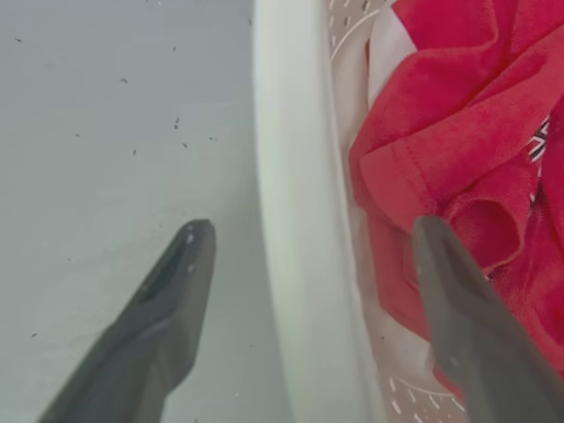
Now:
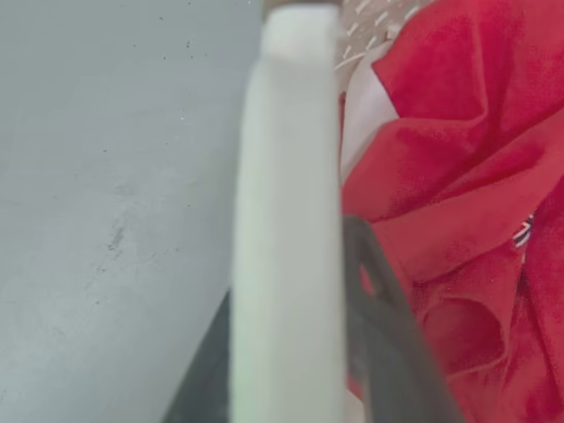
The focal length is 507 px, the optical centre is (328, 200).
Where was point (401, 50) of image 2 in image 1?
moved
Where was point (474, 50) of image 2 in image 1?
moved
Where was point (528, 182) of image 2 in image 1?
moved
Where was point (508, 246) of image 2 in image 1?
moved
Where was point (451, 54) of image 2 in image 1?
moved
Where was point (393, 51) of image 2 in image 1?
moved
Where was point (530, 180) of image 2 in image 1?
moved
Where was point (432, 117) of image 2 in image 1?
moved
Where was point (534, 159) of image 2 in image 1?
moved
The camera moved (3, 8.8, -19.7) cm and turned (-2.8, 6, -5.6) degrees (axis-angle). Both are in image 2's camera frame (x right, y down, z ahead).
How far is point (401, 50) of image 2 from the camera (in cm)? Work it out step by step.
Match in image 1: it moved, so can't triangulate
Estimated depth ~ 17.0 cm
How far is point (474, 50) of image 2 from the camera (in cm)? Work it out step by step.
Match in image 1: it moved, so can't triangulate
Estimated depth ~ 16.1 cm
